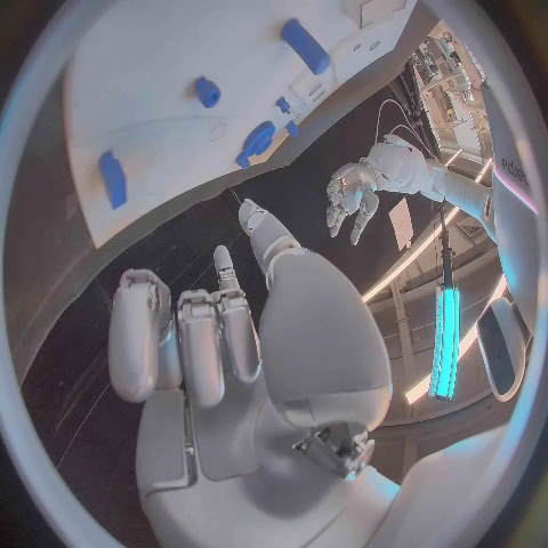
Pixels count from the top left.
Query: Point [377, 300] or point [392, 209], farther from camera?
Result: Point [377, 300].
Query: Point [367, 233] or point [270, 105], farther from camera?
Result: Point [367, 233].
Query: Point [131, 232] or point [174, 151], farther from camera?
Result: Point [131, 232].
